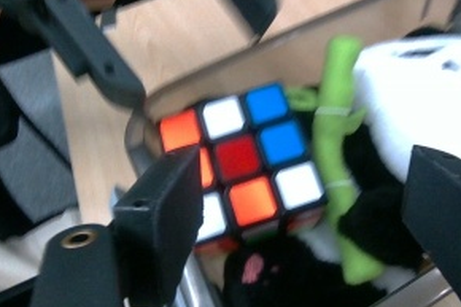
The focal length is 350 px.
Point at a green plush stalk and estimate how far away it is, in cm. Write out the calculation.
Pixel: (336, 123)
Opposite edges: (332, 42), (356, 283)
Size in the image = √((356 - 332)² + (283 - 42)²) = 242 px
Real size ≈ 11.5 cm
Depth = focal length · real size / size in the image = 350 · 11.5 / 242 = 16.6 cm
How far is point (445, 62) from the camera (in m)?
0.185
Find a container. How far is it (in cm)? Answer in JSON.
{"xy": [412, 7], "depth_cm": 24.4}
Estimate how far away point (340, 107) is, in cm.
17.1
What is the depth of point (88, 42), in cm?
10.8
